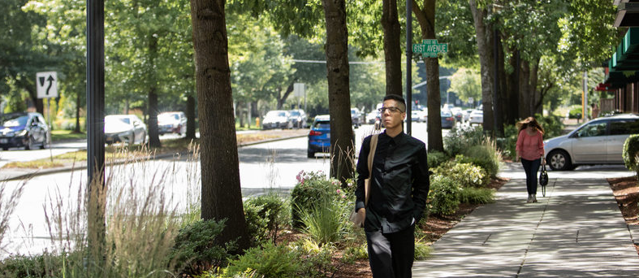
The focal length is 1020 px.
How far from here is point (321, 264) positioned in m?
9.35

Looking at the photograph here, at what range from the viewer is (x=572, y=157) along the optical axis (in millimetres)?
28108

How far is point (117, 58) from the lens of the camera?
41583 mm

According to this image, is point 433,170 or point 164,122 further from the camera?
point 164,122

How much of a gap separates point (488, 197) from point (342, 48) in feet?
16.3

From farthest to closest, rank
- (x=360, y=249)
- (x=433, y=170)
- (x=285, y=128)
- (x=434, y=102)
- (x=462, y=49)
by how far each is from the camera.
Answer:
(x=285, y=128)
(x=462, y=49)
(x=434, y=102)
(x=433, y=170)
(x=360, y=249)

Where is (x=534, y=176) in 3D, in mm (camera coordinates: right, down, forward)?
(3748, 657, 17857)

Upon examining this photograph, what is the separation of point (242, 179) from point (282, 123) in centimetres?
5285

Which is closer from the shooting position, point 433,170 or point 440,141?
point 433,170

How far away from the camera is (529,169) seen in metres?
17.7

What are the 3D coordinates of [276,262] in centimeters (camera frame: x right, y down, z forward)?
(-30, 87, 715)

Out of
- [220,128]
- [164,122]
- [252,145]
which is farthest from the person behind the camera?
[164,122]

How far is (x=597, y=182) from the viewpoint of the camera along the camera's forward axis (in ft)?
76.6

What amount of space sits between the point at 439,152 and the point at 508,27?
48.1 ft

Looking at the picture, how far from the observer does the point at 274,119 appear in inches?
3051

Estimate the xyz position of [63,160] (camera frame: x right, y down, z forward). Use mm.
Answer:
(-7741, 652, 30644)

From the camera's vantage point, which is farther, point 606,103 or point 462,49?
point 606,103

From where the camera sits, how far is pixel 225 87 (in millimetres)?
8985

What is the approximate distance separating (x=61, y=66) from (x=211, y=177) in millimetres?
47123

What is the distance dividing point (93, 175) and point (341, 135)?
364 inches

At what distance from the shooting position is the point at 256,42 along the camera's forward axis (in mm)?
54559

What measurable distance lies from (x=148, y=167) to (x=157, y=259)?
262 centimetres

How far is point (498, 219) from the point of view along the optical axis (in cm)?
1549
